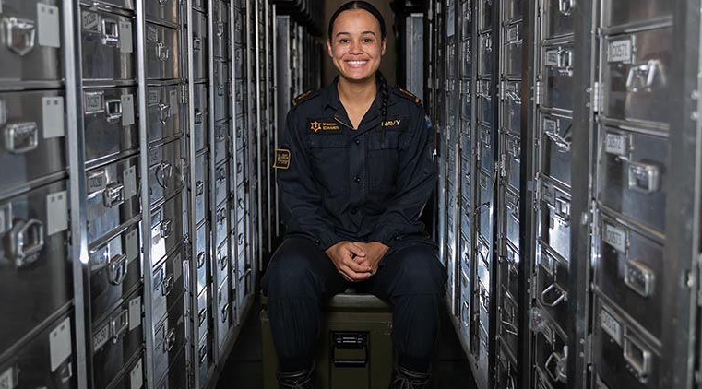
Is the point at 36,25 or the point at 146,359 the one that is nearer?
the point at 36,25

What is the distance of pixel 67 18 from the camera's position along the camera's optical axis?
87.9 inches

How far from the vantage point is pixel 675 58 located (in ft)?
5.88

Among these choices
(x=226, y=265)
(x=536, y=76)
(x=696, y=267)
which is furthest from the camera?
(x=226, y=265)

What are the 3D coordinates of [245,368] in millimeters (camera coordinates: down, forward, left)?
(957, 4542, 578)

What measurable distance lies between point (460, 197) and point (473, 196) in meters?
0.61

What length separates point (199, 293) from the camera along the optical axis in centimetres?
413

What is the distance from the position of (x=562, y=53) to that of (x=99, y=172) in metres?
1.53

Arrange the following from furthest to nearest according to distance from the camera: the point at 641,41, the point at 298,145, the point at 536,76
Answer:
the point at 298,145 > the point at 536,76 > the point at 641,41

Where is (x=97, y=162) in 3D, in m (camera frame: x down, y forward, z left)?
(-0.10, 2.52, 0.77)

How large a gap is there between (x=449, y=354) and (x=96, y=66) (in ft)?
9.67

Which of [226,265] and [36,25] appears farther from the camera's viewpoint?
[226,265]

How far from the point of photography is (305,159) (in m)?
3.59

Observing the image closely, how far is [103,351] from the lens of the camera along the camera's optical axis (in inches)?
102

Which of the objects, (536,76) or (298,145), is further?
(298,145)

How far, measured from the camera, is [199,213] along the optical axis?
4.10 metres

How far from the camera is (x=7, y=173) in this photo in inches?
75.2

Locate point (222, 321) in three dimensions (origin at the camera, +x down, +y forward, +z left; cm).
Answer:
(73, 479, 74)

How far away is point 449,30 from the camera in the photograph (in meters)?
5.44

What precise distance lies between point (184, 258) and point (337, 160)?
0.86 meters

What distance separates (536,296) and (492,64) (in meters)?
1.18

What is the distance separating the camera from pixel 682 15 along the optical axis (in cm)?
173

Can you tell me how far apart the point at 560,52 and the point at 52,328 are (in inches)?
70.1
